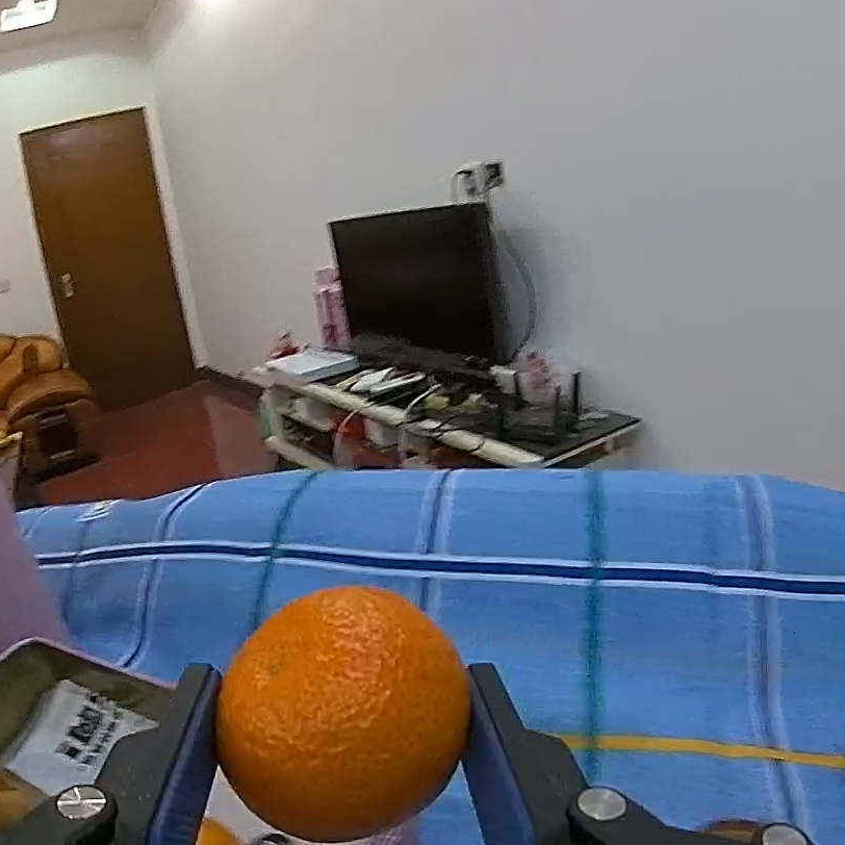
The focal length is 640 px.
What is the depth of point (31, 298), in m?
3.767
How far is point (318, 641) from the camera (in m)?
0.100
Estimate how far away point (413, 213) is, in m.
1.698
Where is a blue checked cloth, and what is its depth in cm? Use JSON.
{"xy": [683, 626], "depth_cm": 24.3}
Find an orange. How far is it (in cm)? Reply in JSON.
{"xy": [341, 701], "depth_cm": 9.2}
